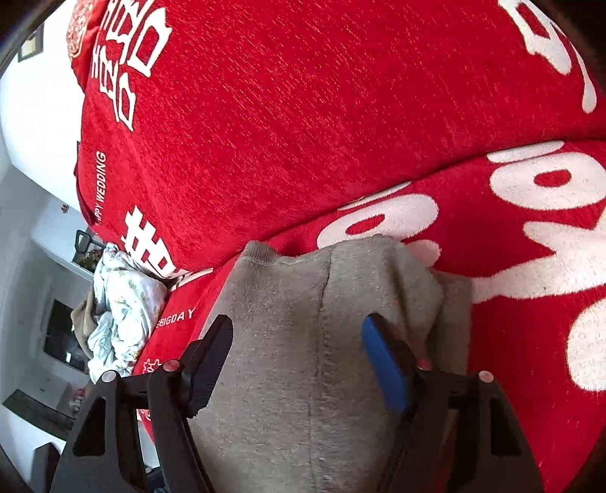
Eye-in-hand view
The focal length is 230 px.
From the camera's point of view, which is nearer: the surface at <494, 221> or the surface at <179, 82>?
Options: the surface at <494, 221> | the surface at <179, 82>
the surface at <494, 221>

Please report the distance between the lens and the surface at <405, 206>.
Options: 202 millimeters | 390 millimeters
202 millimeters

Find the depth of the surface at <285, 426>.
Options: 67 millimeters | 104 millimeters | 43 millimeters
104 millimeters

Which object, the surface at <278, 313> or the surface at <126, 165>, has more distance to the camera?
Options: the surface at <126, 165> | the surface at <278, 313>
the surface at <126, 165>

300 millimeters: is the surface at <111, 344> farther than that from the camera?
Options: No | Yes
Yes

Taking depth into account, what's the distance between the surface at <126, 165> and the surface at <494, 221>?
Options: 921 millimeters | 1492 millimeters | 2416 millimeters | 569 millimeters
569 millimeters

